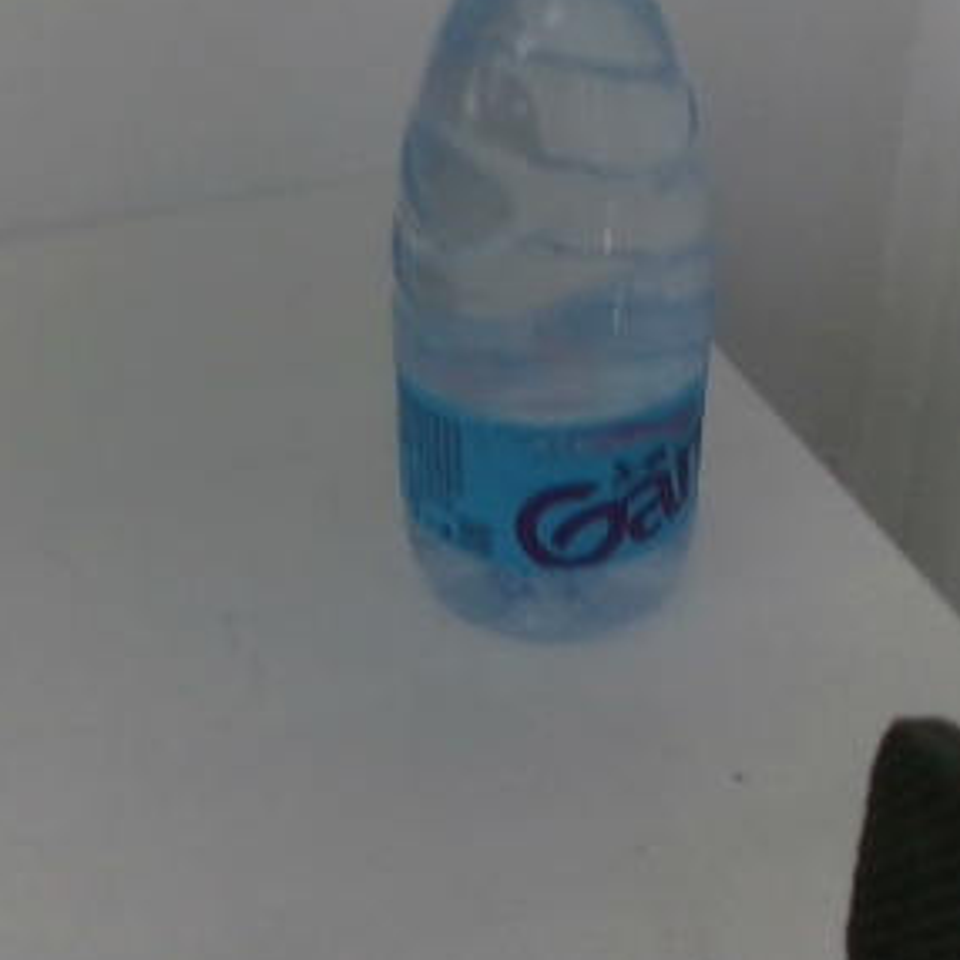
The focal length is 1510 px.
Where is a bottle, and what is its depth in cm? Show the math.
Pixel: (558, 250)
Edge pixels: (394, 233), (709, 233)
Span in the image = 709 - 394 = 315 px
Actual span ≈ 6.3 cm
Depth = focal length × actual span / span in the image = 1510 × 6.3 / 315 = 30.2 cm
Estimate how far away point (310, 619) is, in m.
0.348
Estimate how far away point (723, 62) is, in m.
0.540
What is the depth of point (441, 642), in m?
0.338
